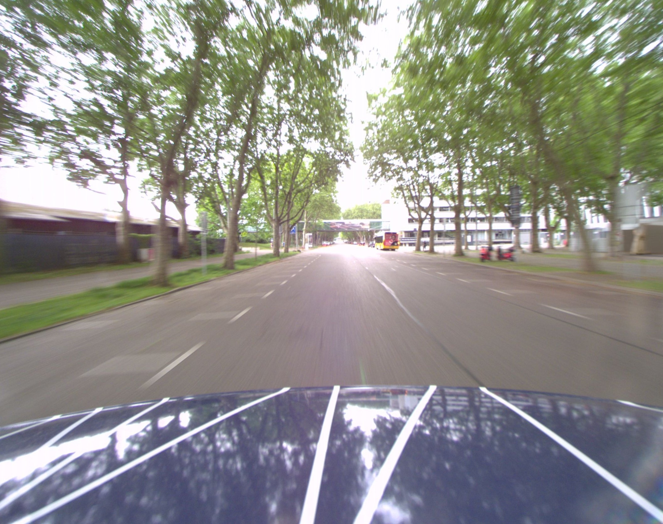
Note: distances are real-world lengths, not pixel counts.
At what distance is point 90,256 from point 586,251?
87.4 feet

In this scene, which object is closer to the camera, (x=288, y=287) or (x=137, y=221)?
(x=288, y=287)

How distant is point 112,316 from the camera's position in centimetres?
820

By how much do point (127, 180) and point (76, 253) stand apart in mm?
5339

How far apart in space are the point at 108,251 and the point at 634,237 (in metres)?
37.0

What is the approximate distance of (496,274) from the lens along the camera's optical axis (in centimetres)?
1485

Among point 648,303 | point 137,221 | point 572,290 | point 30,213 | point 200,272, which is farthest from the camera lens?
point 137,221

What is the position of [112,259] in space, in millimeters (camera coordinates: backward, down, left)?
(-19793, -187, 14926)

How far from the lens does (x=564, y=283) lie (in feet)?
37.9

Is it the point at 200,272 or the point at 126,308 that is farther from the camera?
the point at 200,272

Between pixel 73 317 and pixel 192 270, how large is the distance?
924cm

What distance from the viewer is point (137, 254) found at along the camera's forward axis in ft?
72.5

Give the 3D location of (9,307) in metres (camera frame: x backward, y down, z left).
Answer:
(-8.33, 1.27, 9.05)

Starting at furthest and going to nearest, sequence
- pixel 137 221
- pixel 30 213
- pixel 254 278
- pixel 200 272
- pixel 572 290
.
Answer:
pixel 137 221 > pixel 30 213 > pixel 200 272 > pixel 254 278 > pixel 572 290

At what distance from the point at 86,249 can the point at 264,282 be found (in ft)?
42.3

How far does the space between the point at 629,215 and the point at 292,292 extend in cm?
1247

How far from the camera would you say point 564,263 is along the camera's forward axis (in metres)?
18.2

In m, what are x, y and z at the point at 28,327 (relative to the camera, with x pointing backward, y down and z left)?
(-7.08, 1.53, 7.21)

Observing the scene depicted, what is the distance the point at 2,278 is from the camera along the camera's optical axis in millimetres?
12258

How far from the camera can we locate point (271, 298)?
8866 millimetres

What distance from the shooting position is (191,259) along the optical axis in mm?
26360

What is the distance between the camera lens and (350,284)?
11.2 m

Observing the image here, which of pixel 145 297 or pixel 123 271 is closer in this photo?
pixel 145 297
